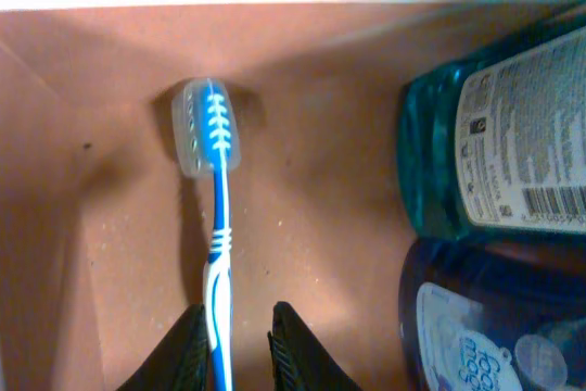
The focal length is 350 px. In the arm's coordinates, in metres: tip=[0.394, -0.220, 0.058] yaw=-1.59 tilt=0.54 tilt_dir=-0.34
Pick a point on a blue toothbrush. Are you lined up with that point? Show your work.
Blue toothbrush: pixel (206, 137)
Where the gripper would land: (213, 278)
Error right in the picture ≈ -0.007 m
Error up in the picture ≈ 0.059 m
Picture right, in the arm's axes = (cos(yaw), sin(yaw)) = (cos(-1.59), sin(-1.59)) = (-0.019, -1.000)
Picture up, in the arm's axes = (-sin(yaw), cos(yaw)) = (1.000, -0.019)
Move = error right × picture right + error up × picture up = -0.007 × (-0.019, -1.000) + 0.059 × (1.000, -0.019) = (0.059, 0.006) m
Goal = tip + move = (0.394, -0.220) + (0.059, 0.006) = (0.453, -0.214) m
Distance to move = √(0.059² + 0.006²) = 0.059 m
Lined up (within 0.02 m)? 0.059 ≥ 0.02, so no
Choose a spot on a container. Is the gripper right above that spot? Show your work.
Container: pixel (72, 215)
Where the gripper would land: (213, 278)
Error right in the picture ≈ -0.058 m
Error up in the picture ≈ 0.028 m
Picture right, in the arm's axes = (cos(yaw), sin(yaw)) = (cos(-1.59), sin(-1.59)) = (-0.019, -1.000)
Picture up, in the arm's axes = (-sin(yaw), cos(yaw)) = (1.000, -0.019)
Move = error right × picture right + error up × picture up = -0.058 × (-0.019, -1.000) + 0.028 × (1.000, -0.019) = (0.029, 0.057) m
Goal = tip + move = (0.394, -0.220) + (0.029, 0.057) = (0.423, -0.163) m
Distance to move = √(0.029² + 0.057²) = 0.064 m
Lined up (within 0.02 m)? 0.064 ≥ 0.02, so no
